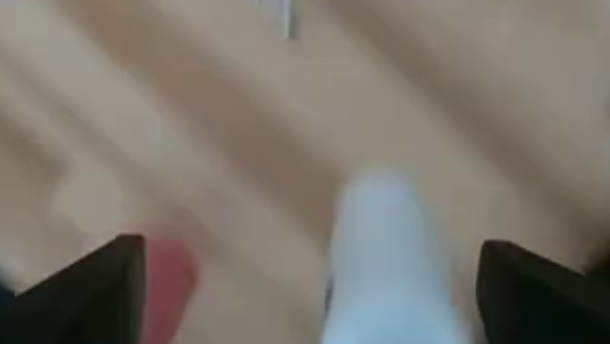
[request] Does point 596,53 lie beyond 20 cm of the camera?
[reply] Yes
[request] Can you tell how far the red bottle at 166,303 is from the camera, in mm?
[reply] Approximately 320 mm
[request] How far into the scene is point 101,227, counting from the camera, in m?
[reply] Approximately 0.367 m
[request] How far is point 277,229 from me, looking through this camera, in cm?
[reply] Approximately 35.9 cm
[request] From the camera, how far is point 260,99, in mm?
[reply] Approximately 339 mm
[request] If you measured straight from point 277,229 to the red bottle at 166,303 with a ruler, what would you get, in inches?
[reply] Approximately 2.8 in
